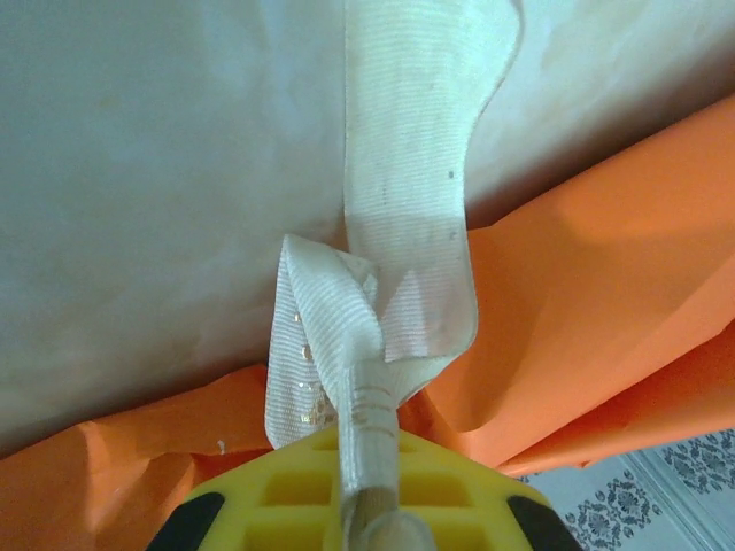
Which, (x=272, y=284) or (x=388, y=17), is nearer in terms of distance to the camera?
(x=388, y=17)

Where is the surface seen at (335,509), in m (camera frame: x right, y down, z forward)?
(-0.003, 0.031, 0.060)

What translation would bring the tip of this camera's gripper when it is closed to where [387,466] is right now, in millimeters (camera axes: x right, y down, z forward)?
(3, -9, -33)

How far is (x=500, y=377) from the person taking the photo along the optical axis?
96mm

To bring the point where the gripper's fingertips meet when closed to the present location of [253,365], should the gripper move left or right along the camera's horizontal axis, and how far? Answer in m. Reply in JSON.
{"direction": "left", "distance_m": 0.029}

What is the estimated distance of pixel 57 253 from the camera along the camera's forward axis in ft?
0.204

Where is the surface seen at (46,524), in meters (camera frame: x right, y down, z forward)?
(-0.056, 0.044, 0.080)

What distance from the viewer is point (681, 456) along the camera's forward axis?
2.111 ft

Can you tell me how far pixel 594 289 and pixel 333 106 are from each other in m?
0.070

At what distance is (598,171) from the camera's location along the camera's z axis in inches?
4.35

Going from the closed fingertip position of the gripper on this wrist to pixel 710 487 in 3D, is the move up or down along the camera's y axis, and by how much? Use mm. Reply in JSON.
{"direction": "down", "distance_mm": 255}

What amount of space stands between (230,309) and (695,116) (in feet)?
0.395

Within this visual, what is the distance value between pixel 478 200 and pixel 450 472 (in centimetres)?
6.9

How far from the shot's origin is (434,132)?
78 mm

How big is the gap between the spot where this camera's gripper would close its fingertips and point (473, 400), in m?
0.025

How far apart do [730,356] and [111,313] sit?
0.147m

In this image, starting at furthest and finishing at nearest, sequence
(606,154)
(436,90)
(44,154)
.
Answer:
1. (606,154)
2. (436,90)
3. (44,154)

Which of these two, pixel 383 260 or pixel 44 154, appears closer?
pixel 44 154

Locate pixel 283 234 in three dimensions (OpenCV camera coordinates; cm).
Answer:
(-1.4, -0.8, 8.5)

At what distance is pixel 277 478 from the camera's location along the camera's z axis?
0.231 feet

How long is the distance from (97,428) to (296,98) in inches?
2.90

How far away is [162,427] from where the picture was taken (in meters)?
0.093

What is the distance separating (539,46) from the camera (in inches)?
3.17

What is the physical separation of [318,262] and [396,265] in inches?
0.62

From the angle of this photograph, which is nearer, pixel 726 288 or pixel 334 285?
pixel 334 285

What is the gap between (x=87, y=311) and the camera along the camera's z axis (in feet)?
0.243

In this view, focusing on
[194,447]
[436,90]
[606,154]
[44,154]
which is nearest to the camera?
[44,154]
